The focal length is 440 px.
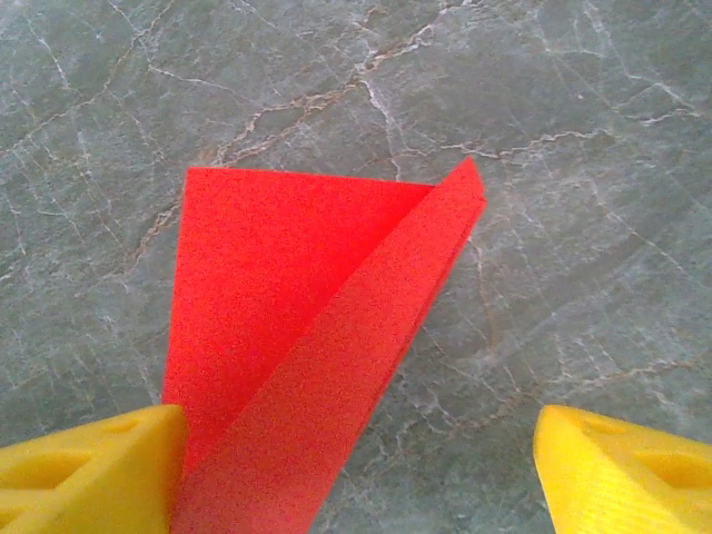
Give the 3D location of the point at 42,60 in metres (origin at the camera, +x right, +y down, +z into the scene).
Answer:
(-0.109, -0.070, 0.148)

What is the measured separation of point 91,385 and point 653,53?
19.9cm

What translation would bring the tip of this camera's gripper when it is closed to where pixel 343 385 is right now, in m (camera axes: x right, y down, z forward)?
(-0.005, -0.003, 0.020)

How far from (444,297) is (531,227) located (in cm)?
3.2

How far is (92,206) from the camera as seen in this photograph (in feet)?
0.46

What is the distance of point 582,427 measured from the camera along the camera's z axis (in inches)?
3.08

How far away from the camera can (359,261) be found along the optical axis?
0.13 metres

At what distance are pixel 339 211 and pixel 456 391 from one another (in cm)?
6.2

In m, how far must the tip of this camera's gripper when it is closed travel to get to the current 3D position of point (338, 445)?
0.02

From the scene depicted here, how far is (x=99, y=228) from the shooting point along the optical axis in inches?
5.51

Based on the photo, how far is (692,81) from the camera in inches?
4.95

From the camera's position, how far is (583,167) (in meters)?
0.13

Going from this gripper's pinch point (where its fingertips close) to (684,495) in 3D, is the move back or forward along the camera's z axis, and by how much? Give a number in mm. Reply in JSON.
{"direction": "back", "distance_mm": 34}

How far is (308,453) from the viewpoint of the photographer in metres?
0.11

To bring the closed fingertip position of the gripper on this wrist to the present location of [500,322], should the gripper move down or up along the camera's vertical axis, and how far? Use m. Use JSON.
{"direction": "up", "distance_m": 0.018}

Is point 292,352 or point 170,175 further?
point 170,175

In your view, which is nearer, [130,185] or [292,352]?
[292,352]

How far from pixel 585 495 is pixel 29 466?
9.3cm

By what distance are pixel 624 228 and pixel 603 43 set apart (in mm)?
56

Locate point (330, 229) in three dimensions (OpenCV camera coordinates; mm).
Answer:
(-9, -10, 128)

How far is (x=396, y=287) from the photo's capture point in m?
0.12

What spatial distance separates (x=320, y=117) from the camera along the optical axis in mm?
136

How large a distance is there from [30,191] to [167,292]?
60mm

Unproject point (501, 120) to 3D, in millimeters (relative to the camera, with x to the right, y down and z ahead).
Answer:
(42, -43, 130)
